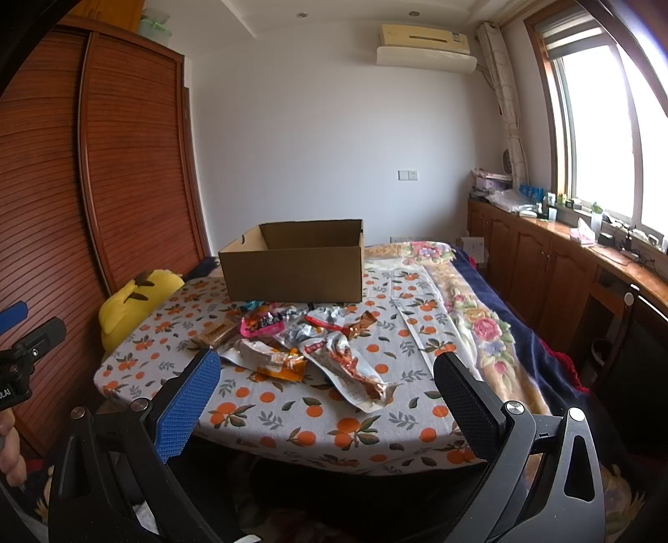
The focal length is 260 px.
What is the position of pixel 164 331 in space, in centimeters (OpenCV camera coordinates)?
(-34.8, 11.8, 46.2)

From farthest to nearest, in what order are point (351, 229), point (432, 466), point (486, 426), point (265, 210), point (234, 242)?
point (265, 210) → point (351, 229) → point (234, 242) → point (432, 466) → point (486, 426)

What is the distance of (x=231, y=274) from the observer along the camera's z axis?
21.18 inches

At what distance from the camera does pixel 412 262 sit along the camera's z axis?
4.432ft

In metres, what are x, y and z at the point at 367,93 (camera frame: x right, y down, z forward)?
(0.338, -1.558, 1.767)

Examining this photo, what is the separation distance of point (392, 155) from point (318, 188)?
0.71 metres

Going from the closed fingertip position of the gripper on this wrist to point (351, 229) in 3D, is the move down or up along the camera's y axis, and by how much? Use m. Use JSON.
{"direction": "up", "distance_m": 0.165}

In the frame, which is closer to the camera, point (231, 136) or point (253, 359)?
point (253, 359)

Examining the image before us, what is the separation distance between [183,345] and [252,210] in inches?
80.47

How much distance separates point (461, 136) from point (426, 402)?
2.36 meters

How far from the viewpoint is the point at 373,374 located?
336 millimetres

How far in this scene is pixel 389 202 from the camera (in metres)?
2.16

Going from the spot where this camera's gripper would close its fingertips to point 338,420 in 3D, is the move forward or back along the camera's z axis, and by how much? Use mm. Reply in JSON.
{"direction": "forward", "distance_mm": 148}

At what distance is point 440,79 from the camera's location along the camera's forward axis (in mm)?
1625

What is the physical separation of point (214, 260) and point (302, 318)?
1.14 metres

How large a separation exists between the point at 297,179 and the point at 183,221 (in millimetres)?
1191

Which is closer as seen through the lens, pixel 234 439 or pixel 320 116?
pixel 234 439

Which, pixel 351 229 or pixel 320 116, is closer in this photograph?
pixel 351 229

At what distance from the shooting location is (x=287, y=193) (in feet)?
7.19

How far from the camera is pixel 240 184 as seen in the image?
2.18m

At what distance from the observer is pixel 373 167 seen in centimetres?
204.5

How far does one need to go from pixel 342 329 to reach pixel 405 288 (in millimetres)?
204

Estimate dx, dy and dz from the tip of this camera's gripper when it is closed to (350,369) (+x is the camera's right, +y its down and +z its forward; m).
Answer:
(0.031, 0.090, 0.208)

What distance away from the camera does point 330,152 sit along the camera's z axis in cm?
201.7

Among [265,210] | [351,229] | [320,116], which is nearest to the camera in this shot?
[351,229]

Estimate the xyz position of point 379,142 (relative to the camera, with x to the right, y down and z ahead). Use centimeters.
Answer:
(44.2, -114.3, 194.9)

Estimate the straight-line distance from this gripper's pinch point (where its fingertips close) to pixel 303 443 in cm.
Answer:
20.1
